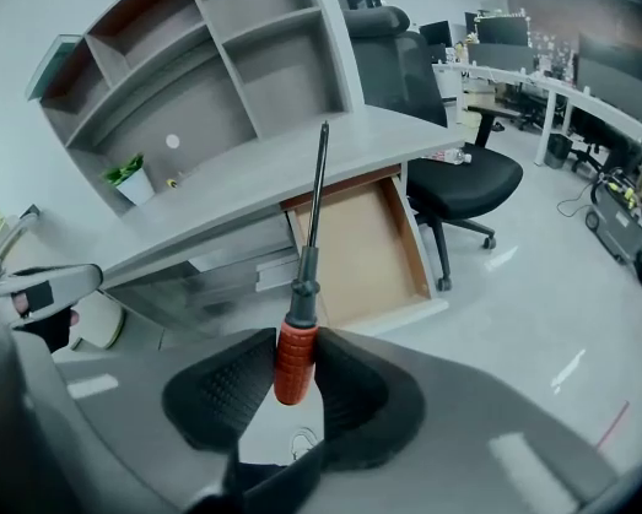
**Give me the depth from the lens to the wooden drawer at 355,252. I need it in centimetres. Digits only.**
35.2

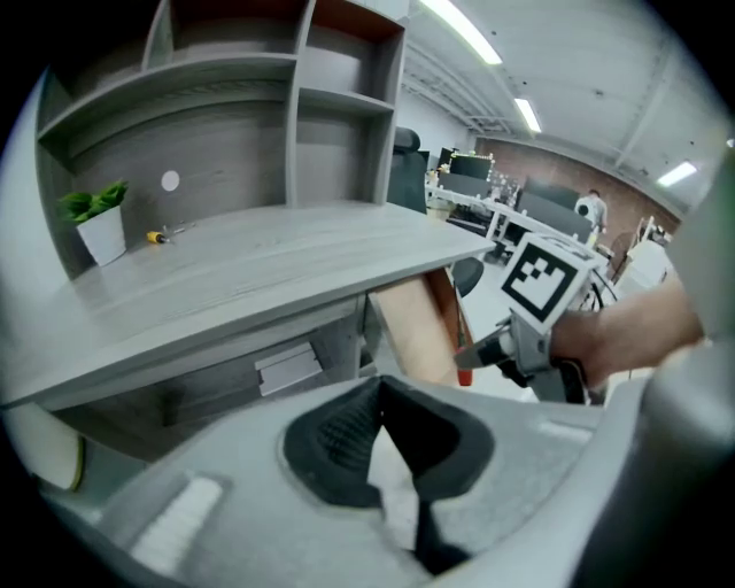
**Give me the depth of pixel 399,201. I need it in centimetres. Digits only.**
89.8

